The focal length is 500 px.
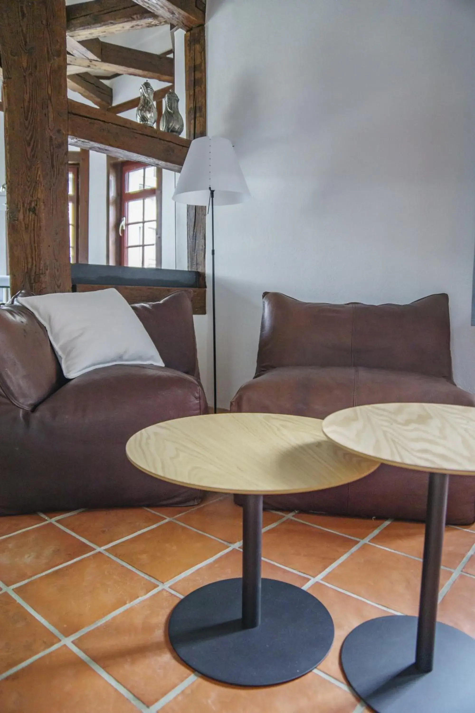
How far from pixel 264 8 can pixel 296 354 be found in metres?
2.21

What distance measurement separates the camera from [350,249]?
283 centimetres

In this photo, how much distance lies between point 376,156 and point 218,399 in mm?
1796

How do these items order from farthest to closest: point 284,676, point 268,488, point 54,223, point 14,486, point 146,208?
1. point 146,208
2. point 54,223
3. point 14,486
4. point 284,676
5. point 268,488

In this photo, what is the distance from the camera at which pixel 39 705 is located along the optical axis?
3.42 feet

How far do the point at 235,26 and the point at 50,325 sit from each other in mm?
2349

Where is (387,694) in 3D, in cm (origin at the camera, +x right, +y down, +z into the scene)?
(32, 71, 106)

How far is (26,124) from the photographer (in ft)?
8.47

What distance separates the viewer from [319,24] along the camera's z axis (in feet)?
9.39

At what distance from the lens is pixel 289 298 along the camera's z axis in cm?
258

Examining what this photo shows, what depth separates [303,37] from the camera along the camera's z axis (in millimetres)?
2926

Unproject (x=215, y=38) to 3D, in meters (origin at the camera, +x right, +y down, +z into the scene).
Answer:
(-0.15, -2.09, 3.32)

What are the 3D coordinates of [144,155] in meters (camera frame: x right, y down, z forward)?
(-0.57, -1.24, 3.11)

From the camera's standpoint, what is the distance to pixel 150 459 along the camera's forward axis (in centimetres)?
107

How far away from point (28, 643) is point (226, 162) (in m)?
2.46

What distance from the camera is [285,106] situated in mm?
3031

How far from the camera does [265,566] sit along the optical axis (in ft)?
5.24

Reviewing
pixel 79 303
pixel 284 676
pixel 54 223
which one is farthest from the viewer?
pixel 54 223

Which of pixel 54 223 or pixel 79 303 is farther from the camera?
pixel 54 223

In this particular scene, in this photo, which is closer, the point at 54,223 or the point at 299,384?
the point at 299,384

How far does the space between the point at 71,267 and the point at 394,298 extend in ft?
5.83

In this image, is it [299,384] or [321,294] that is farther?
[321,294]

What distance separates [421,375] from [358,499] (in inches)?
24.8
